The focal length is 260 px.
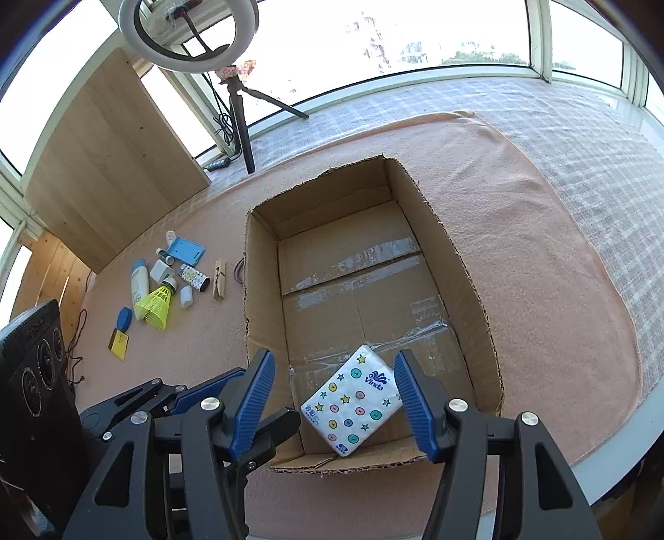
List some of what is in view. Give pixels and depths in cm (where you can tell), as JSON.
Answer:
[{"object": "wooden board", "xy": [112, 158]}, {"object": "ring-light tripod", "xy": [243, 125]}, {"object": "pink cloth", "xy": [540, 249], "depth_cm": 20.3}, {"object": "blue card holder", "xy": [189, 251], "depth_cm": 36.7}, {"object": "yellow shuttlecock", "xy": [158, 308], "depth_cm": 30.2}, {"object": "clothespin", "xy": [220, 278], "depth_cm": 31.3}]

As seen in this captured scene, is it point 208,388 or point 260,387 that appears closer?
point 260,387

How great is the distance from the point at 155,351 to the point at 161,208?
1.154ft

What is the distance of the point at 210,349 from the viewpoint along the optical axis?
281 mm

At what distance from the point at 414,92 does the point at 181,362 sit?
651 millimetres

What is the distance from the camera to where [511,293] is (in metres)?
0.199

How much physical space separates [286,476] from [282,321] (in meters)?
0.158

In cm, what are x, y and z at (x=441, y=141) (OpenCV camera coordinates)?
(16.1, -21.8, 31.0)

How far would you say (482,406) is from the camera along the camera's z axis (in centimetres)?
15.3

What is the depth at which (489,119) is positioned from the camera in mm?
312

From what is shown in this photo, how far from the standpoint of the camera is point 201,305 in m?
0.318

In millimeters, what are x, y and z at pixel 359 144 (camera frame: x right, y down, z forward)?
(42, -227, 359)

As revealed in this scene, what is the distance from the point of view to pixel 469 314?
166 mm

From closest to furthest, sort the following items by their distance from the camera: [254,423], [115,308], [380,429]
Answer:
[254,423]
[380,429]
[115,308]

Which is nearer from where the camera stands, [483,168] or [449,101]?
[483,168]

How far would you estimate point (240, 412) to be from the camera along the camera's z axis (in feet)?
0.239

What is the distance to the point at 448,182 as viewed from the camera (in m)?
0.274

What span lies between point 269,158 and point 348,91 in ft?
0.830
